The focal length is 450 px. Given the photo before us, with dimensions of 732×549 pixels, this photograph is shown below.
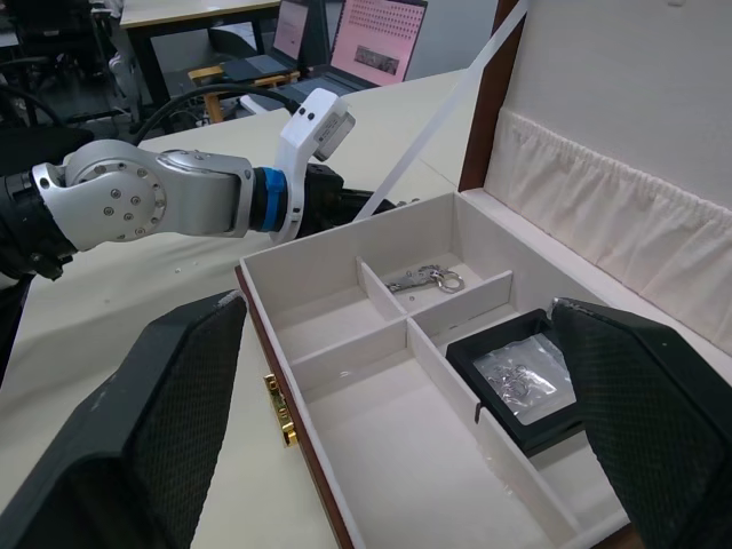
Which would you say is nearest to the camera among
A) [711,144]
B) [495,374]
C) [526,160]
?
[711,144]

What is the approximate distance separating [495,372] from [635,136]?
0.142 meters

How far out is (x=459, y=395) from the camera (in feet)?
0.752

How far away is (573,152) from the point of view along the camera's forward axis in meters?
0.255

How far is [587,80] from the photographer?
0.243m

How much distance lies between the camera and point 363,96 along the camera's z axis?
69.3 centimetres

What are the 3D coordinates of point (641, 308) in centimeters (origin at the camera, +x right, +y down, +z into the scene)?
(14.2, 1.8, 22.5)

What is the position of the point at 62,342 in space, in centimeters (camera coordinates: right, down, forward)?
(-21.6, 5.0, 31.8)

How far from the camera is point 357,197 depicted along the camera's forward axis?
36.2 centimetres

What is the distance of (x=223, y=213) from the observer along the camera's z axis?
1.057 ft

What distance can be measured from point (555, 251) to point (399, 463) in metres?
0.153

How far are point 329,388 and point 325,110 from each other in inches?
7.74

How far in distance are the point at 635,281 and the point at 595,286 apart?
0.019 m

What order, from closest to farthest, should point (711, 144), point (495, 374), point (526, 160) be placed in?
point (711, 144)
point (495, 374)
point (526, 160)

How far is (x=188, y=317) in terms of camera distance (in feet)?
0.256

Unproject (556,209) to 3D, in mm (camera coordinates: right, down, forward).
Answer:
(118, -39, 272)

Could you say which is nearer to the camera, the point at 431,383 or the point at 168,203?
the point at 431,383

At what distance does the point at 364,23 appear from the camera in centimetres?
111.7

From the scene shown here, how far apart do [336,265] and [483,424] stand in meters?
0.144

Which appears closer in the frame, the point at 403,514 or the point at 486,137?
the point at 403,514

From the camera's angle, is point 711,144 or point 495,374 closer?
point 711,144

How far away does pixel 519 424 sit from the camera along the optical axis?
214mm

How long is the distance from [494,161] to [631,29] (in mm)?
115
